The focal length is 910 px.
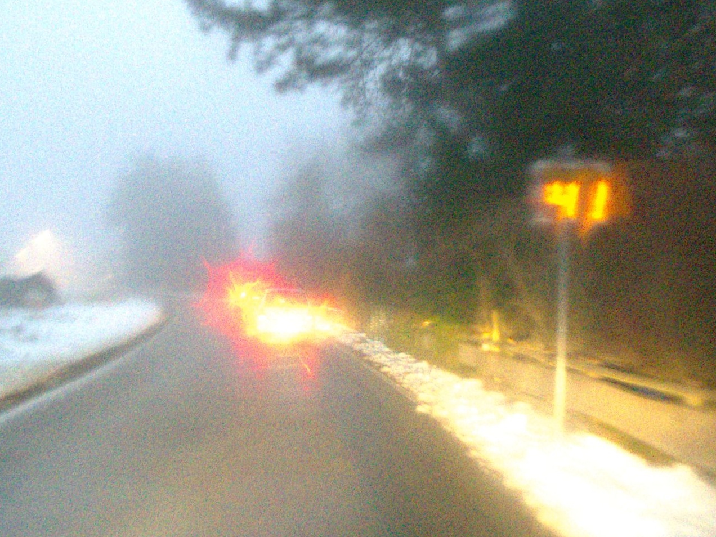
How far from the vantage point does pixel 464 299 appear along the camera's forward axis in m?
15.6

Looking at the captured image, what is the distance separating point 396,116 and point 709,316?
13.5 meters

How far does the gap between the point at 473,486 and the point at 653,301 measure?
2077mm

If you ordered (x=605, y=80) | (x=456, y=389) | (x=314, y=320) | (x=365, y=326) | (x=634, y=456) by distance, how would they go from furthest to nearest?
(x=365, y=326) → (x=314, y=320) → (x=456, y=389) → (x=605, y=80) → (x=634, y=456)

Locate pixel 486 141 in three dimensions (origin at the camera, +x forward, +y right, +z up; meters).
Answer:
(11.48, 1.62, 1.52)

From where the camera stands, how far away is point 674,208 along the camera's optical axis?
749 cm

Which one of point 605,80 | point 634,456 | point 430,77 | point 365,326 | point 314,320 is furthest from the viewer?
point 365,326

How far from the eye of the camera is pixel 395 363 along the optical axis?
17.6 meters

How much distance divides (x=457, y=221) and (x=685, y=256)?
6088mm

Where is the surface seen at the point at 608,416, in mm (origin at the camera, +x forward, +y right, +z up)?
(8850, 2441, -1376)

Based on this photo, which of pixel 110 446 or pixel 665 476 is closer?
pixel 665 476

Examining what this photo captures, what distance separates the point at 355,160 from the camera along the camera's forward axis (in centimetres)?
1977

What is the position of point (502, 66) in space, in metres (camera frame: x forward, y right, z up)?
(12.73, 2.02, 2.68)

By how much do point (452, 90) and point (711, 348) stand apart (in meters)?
9.38

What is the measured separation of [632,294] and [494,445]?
190 centimetres

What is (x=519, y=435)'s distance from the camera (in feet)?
29.7

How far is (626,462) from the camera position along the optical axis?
7859mm

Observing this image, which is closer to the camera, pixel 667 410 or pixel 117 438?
pixel 667 410

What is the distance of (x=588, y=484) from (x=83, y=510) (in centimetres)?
365

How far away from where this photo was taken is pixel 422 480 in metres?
7.33

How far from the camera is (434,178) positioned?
506 inches

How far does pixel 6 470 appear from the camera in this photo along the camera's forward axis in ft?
24.3
